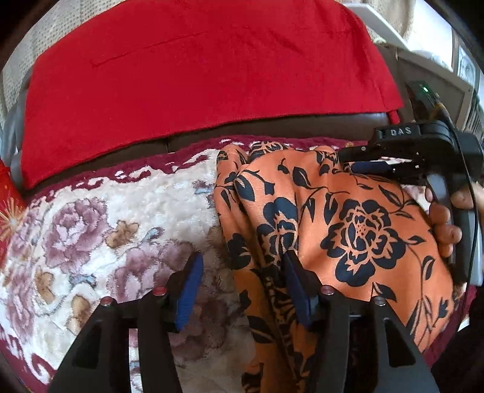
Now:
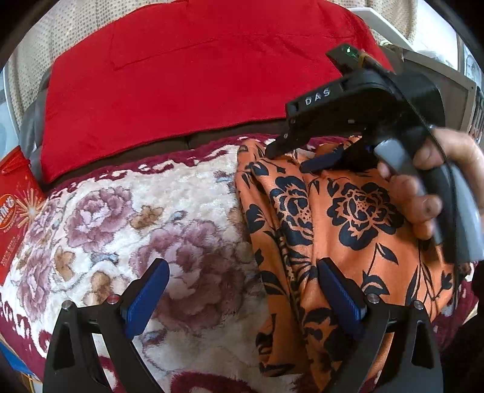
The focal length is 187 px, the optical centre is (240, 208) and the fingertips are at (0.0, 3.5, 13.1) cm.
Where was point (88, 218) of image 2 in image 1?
[64, 234]
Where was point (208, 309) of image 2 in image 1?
[191, 341]
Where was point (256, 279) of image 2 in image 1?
[240, 312]
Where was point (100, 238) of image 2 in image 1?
[76, 257]
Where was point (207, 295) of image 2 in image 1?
[188, 326]
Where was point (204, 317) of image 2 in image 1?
[187, 349]
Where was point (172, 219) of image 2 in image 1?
[148, 238]
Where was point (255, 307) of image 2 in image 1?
[239, 340]
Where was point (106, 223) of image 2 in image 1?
[82, 241]
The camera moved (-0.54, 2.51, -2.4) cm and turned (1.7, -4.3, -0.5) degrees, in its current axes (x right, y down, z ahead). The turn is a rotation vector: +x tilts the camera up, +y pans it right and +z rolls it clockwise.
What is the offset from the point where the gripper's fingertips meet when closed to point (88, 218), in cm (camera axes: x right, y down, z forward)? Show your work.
Match in image 1: (64, 234)
Lens distortion: too large to triangulate
Depth ≈ 21.9 cm
Right of the camera ≈ -23.7 cm
Down from the camera ≈ 1.6 cm
Offset = (right, down, depth) - fingertips = (-23.7, 1.6, 21.9) - (0.0, 3.5, 13.1) = (-23.7, -1.9, 8.8) cm
Between the fingers? no
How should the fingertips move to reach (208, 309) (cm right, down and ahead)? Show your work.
Match in image 1: (191, 341)
Lens distortion: too large to triangulate
Depth ≈ 14.5 cm
Right of the camera ≈ -2.8 cm
Down from the camera ≈ 8.9 cm
Offset = (right, down, depth) - fingertips = (-2.8, 8.9, 14.5) - (0.0, 3.5, 13.1) = (-2.8, 5.4, 1.4) cm
Between the fingers? no
